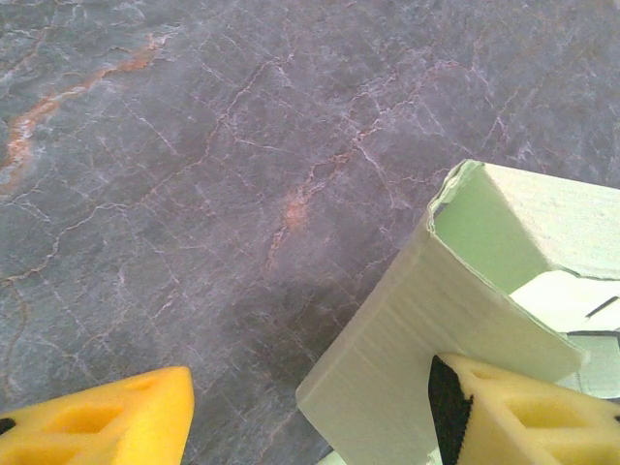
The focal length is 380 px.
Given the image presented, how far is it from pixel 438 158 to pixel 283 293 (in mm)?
140

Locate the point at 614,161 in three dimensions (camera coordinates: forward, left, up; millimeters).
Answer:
(348, -286, 67)

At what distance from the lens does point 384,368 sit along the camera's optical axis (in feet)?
0.347

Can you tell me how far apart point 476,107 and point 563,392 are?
254 millimetres

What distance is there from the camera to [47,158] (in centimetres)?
14.5

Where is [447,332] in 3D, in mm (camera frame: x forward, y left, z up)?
(88, -33, -23)

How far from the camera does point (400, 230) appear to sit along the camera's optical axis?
0.211 metres

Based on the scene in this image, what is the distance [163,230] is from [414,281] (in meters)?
0.108

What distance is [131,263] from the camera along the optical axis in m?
0.147

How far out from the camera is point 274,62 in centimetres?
20.8

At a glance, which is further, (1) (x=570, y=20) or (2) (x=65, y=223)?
(1) (x=570, y=20)

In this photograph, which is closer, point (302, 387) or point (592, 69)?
point (302, 387)

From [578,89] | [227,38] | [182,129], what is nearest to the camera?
[182,129]

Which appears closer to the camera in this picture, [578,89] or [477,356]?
[477,356]

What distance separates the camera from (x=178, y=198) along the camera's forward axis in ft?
0.534

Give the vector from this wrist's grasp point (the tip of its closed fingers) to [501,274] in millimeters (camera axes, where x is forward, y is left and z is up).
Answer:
(1, -48, 24)

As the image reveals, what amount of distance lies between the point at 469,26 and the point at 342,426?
320 millimetres

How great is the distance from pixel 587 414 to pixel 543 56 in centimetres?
38.7

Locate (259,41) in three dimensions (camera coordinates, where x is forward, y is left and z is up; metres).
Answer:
(0.208, 0.025, 0.105)

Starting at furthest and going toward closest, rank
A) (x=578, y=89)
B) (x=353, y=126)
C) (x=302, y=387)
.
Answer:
1. (x=578, y=89)
2. (x=353, y=126)
3. (x=302, y=387)

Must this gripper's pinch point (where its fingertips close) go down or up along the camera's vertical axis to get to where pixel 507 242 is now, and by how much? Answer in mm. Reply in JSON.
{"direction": "up", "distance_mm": 32}

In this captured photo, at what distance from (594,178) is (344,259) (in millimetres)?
270

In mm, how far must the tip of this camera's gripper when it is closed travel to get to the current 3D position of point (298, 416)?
75

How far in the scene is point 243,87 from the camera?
0.194m

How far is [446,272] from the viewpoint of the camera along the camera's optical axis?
0.275 feet

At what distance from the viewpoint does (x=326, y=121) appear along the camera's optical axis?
21.1 cm

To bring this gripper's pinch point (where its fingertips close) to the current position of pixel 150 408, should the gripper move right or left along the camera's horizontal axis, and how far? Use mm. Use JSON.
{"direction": "left", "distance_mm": 30}
